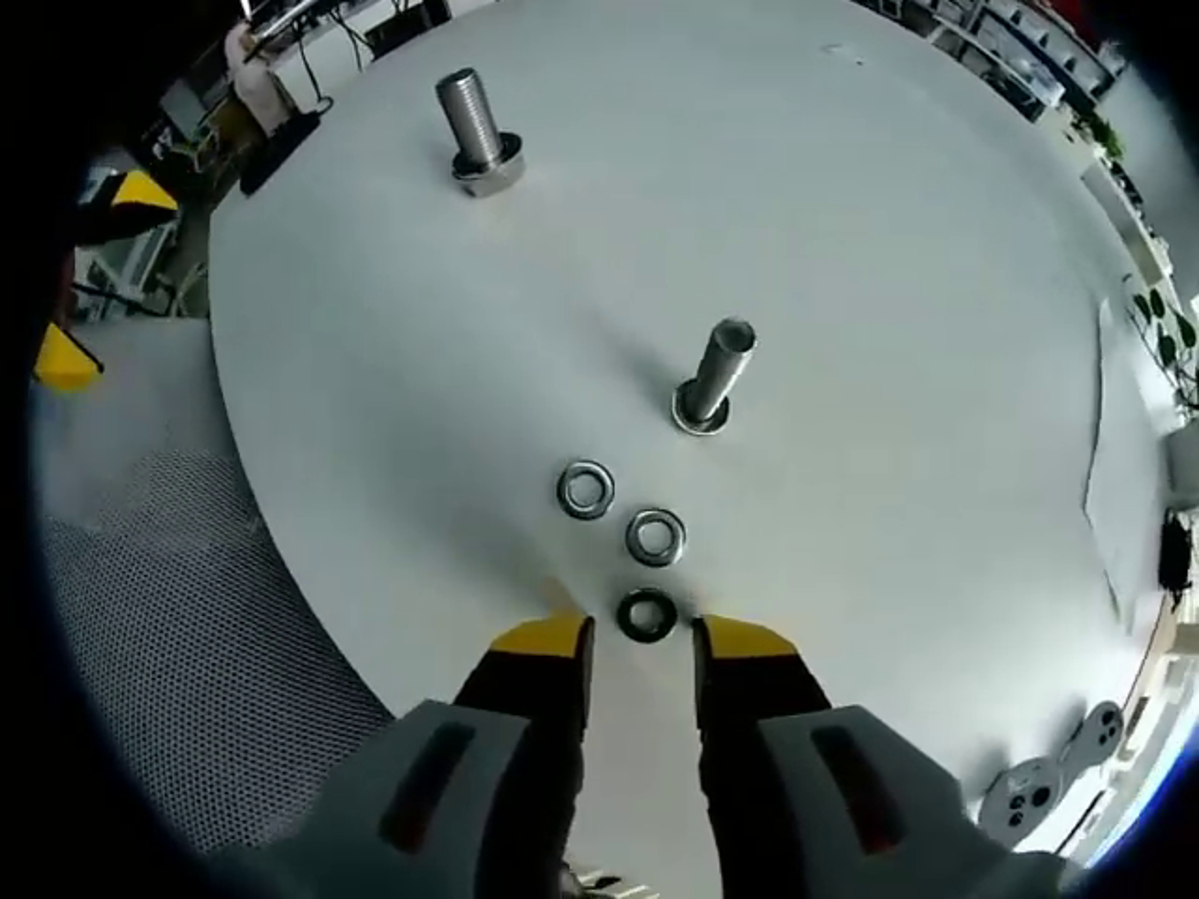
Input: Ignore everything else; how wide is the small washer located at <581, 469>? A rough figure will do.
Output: roughly 2 cm
